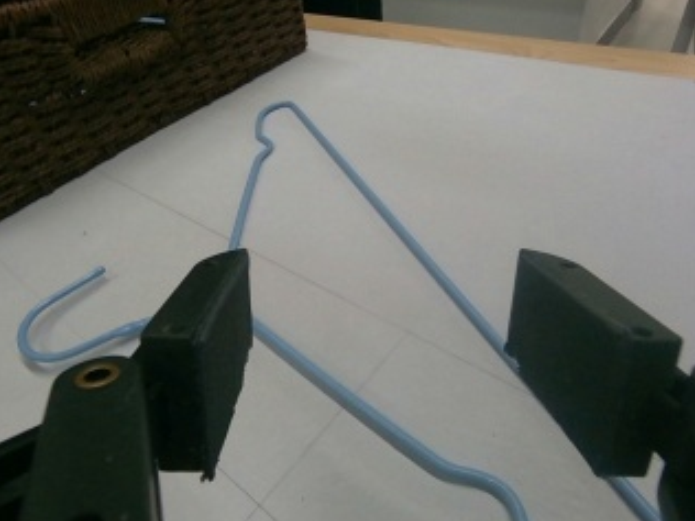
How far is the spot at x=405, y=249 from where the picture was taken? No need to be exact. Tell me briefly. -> Roughly 0.25 m.
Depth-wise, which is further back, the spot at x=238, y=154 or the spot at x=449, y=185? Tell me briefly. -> The spot at x=238, y=154 lies farther out.
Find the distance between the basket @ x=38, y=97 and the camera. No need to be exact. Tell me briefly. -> Close to 0.31 m.
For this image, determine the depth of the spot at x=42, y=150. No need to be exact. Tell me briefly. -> That's 0.33 m.
